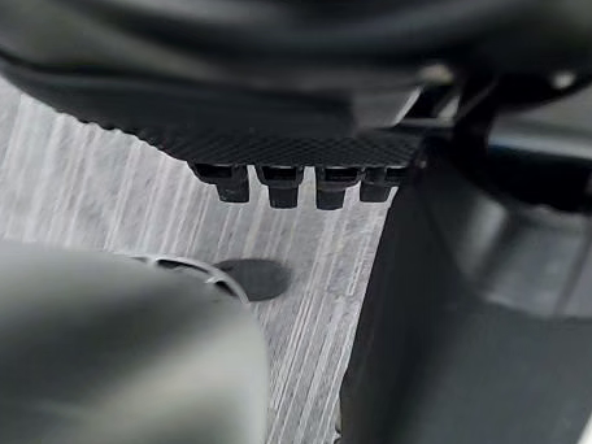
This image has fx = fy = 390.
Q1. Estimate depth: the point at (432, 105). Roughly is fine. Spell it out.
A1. Five centimetres.

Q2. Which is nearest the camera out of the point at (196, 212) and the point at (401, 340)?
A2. The point at (401, 340).

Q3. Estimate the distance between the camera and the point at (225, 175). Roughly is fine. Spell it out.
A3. Eleven centimetres.

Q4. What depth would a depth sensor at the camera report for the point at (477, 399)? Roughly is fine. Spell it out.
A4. Five centimetres.

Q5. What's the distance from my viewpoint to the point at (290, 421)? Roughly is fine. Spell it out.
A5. Fifty-seven centimetres.

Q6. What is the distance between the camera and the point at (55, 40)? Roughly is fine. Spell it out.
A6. Five centimetres.

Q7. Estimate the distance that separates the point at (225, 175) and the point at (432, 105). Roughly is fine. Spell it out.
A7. Seven centimetres.

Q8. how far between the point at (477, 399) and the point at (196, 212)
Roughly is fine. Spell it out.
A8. Fifty-seven centimetres.

